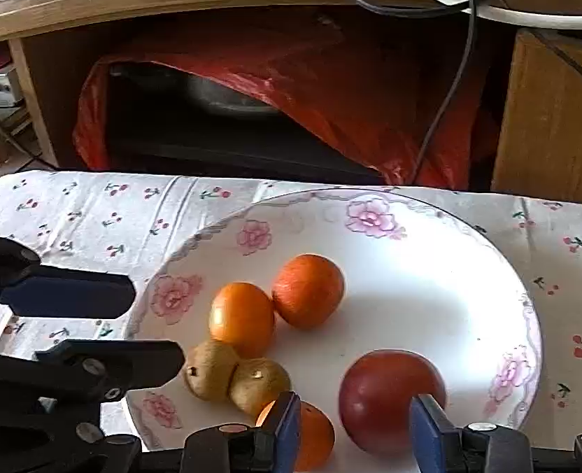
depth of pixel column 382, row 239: 27.3 cm
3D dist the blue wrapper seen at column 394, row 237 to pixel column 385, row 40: No blue wrapper visible
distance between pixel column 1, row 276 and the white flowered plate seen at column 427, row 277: 19.4 cm
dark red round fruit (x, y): column 392, row 403
